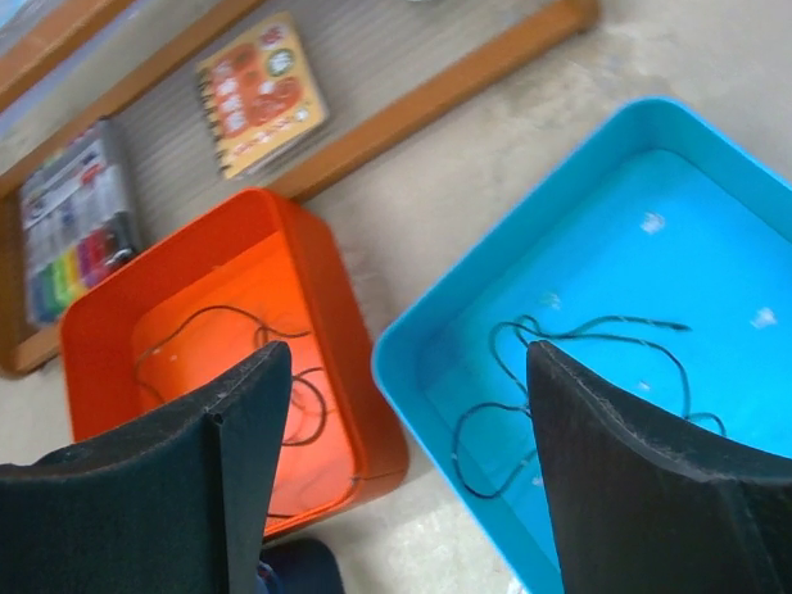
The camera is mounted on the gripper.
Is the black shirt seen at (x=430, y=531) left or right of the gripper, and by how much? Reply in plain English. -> I can't answer that: there isn't a black shirt in the photo.
